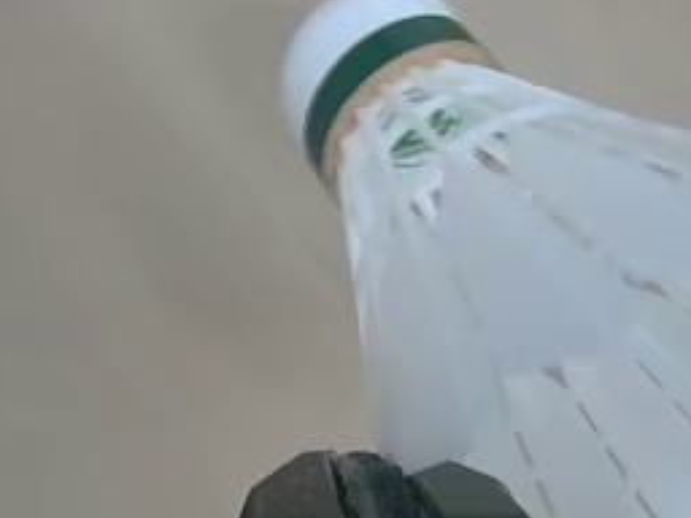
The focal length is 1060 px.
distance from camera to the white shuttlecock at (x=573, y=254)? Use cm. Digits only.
12.5
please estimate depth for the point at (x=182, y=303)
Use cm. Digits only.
14.1
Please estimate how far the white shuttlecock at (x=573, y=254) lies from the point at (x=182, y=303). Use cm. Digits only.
5.1
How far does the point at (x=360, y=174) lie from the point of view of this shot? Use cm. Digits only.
12.6
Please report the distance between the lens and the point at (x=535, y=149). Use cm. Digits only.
12.8
